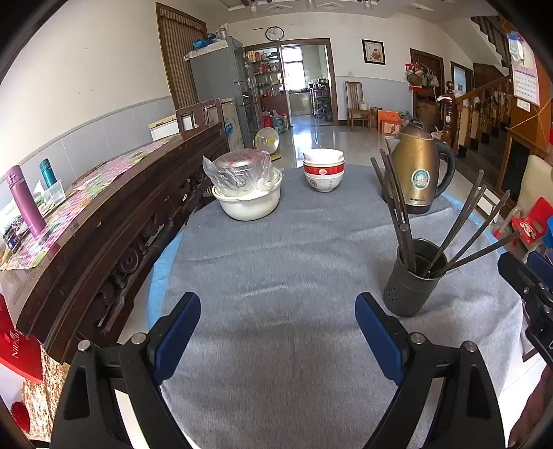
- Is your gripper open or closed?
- Your gripper is open.
- Taking 20 cm as the threshold, is the point at (222, 314) beyond it from the camera?
- yes
- Is the white basin at (247, 199) set back farther from the camera than the point at (427, 289)?
- yes
- What's the distance to the kettle at (418, 173) from the camera position? Tell me briefly.
- Somewhere near 40.6 cm.
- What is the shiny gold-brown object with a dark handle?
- It is a kettle.
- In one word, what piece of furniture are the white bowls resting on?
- Table
- What's the straight distance from the spot at (324, 171) over to the white basin at (247, 199)? Tell me briefly.
- Roughly 22.1 cm.
